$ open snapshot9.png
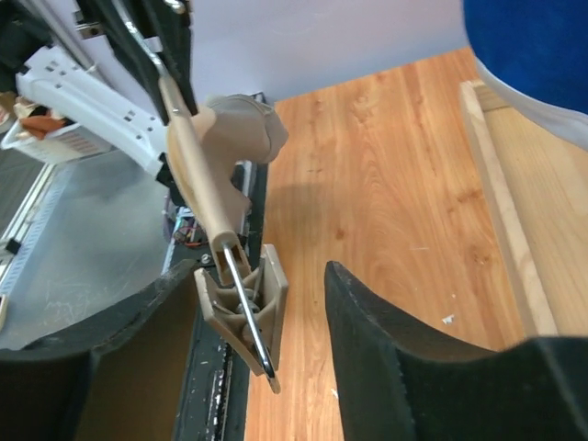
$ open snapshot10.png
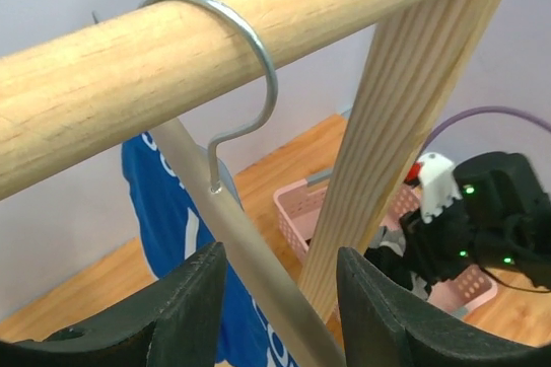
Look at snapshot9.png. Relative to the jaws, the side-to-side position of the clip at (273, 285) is 0.5 cm right.
